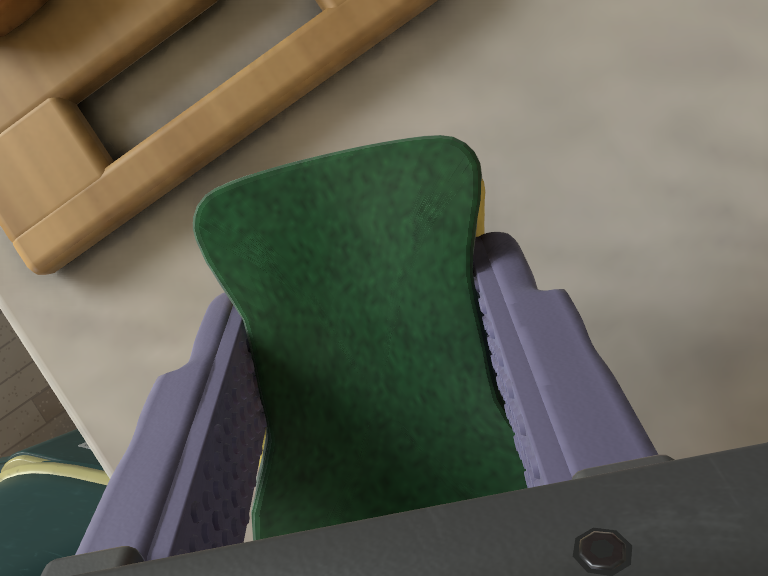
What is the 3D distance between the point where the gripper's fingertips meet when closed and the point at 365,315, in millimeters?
19

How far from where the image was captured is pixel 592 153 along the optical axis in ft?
0.665

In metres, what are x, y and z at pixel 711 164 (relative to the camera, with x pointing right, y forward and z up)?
(0.097, 0.200, 0.037)

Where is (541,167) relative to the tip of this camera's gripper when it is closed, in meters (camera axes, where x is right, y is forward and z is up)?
(0.051, 0.051, 0.039)

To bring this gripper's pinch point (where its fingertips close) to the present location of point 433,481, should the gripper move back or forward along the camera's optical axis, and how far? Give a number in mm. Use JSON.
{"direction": "back", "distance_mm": 19}

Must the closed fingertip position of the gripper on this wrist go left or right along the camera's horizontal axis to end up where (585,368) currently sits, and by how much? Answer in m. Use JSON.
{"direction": "right", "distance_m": 0.033}

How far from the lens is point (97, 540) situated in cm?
9.0

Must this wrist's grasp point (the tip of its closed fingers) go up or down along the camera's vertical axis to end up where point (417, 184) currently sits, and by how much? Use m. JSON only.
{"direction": "up", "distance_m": 0.023}

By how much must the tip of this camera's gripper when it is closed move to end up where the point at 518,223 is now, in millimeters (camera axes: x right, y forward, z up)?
(44, 52, 22)

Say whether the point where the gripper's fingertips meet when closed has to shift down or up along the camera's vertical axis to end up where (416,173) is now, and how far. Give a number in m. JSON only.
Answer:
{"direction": "up", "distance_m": 0.025}

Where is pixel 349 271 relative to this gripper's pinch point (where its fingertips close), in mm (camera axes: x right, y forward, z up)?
(-3, -19, 6)

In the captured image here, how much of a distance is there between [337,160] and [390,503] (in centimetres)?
6.9

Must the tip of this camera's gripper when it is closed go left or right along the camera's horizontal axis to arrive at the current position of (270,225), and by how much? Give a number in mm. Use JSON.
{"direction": "left", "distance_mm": 19}

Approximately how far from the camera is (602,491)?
0.203 ft

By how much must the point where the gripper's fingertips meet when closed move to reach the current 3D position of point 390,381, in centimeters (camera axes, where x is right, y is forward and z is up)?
(0.5, -1.9, -1.6)

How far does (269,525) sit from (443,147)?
8.3cm

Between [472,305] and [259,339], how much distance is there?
43 mm

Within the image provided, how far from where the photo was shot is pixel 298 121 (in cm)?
21.1

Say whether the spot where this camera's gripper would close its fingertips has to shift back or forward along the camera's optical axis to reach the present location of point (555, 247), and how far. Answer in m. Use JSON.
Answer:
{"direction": "forward", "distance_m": 0.051}

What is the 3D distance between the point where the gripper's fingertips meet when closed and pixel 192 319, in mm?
84
